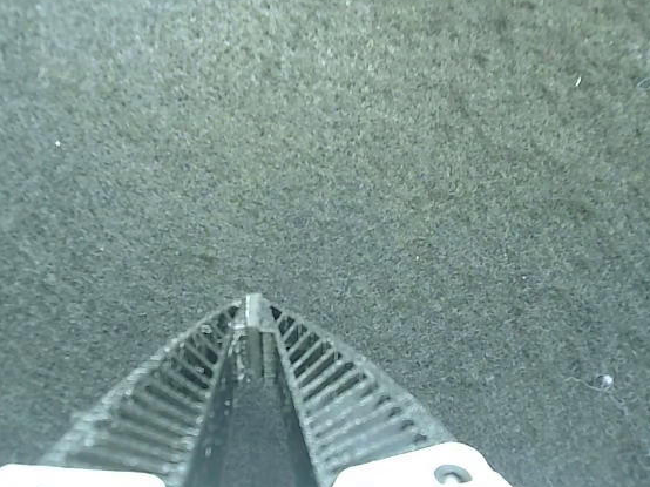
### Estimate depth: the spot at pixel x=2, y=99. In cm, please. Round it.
Approximately 17 cm.

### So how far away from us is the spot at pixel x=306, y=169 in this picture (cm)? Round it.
18 cm or so.

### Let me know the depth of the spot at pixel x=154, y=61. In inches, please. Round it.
7 in or so.

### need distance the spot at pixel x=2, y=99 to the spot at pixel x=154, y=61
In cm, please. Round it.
It's about 5 cm.

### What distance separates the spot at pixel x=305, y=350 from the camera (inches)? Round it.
5 in or so.

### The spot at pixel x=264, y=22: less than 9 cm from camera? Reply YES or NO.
NO

